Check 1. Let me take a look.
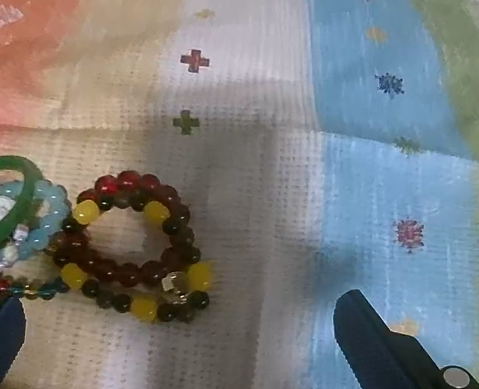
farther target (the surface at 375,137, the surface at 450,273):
the surface at 375,137
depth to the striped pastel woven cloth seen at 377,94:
10 inches
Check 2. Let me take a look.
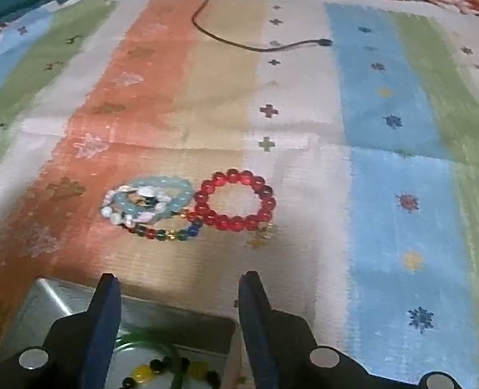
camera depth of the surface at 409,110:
17 inches
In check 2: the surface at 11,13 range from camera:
26 inches
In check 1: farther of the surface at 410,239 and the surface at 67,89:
the surface at 67,89
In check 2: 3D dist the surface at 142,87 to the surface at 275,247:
11 inches
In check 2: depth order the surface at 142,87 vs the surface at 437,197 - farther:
the surface at 142,87
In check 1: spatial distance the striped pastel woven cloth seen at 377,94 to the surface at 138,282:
8 inches
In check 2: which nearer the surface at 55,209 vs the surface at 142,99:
the surface at 55,209
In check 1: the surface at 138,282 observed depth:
8 inches
